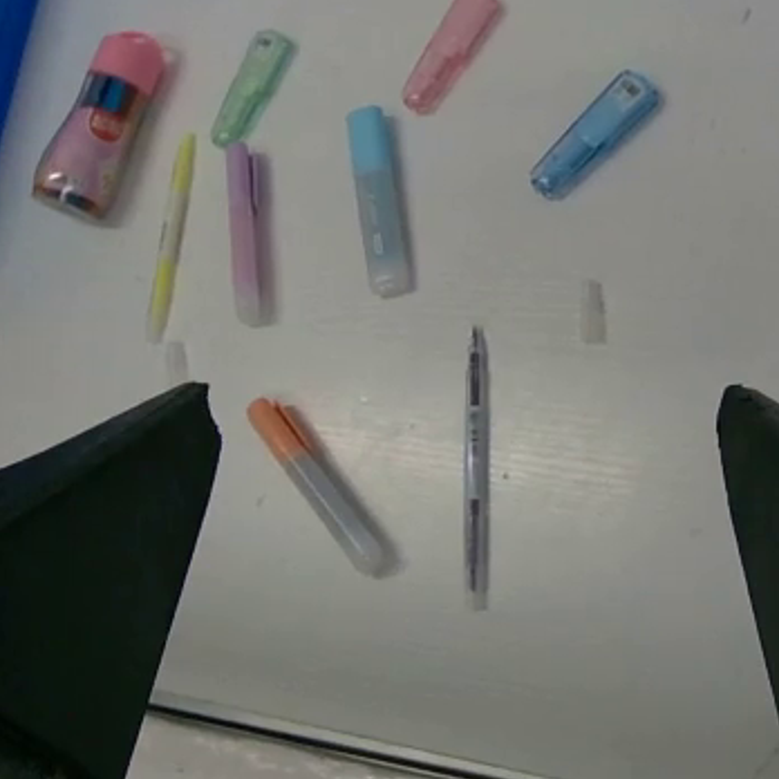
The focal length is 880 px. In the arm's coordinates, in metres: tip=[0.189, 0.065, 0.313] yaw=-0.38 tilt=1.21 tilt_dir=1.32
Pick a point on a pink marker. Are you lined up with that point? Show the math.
Pink marker: at (475, 7)
Spot straight below the gripper: (701, 517)
Error right in the image ≈ -0.111 m
Error up in the image ≈ 0.298 m
Image right, in the arm's axes = (cos(yaw), sin(yaw)) = (cos(-0.38), sin(-0.38)) = (0.929, -0.371)
Image up, in the arm's axes = (-sin(yaw), cos(yaw)) = (0.371, 0.929)
Move = error right × image right + error up × image up = -0.111 × (0.929, -0.371) + 0.298 × (0.371, 0.929) = (0.007, 0.318) m
Goal = tip + move = (0.189, 0.065) + (0.007, 0.318) = (0.196, 0.383) m
Length of the move = √(0.007² + 0.318²) = 0.318 m
Lined up (within 0.02 m)? 0.318 ≥ 0.02, so no
